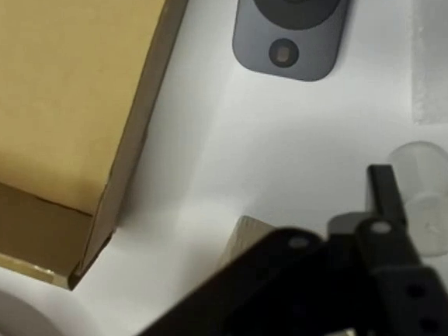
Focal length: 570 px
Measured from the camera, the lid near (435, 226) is 15.5 centimetres away.
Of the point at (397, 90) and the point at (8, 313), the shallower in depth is the point at (397, 90).
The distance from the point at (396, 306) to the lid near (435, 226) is 7.2 centimetres.
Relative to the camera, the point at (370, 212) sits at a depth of 14.1 centimetres.
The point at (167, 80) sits 26.6 centimetres from the camera.
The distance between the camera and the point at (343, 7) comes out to 23.3 centimetres.
